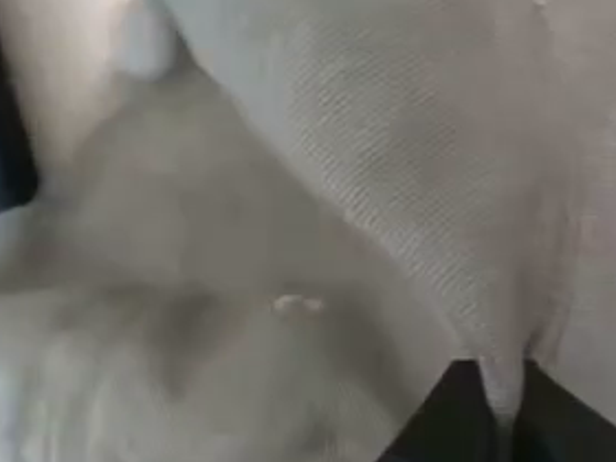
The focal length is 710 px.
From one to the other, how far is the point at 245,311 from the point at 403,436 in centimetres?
9.3

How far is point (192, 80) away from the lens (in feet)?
0.58

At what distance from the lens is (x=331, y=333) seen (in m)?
0.16

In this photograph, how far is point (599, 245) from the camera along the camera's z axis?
0.419ft

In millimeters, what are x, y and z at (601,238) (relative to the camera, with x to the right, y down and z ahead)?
(56, 1, 128)

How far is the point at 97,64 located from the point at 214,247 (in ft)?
0.18

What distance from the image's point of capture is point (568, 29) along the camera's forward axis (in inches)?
5.47

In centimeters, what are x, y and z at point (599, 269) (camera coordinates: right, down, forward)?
(5.5, 0.7, 12.7)

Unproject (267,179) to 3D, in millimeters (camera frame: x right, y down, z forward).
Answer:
(-9, -12, 172)

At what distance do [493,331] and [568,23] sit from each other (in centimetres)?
7.4

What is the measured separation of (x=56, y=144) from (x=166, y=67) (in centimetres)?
4.1

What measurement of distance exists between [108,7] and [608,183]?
0.12 m

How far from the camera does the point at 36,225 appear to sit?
192 millimetres

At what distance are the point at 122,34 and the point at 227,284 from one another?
66mm

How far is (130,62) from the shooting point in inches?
7.24

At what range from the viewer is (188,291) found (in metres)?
0.17

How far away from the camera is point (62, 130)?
199 mm

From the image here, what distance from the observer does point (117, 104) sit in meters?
0.19
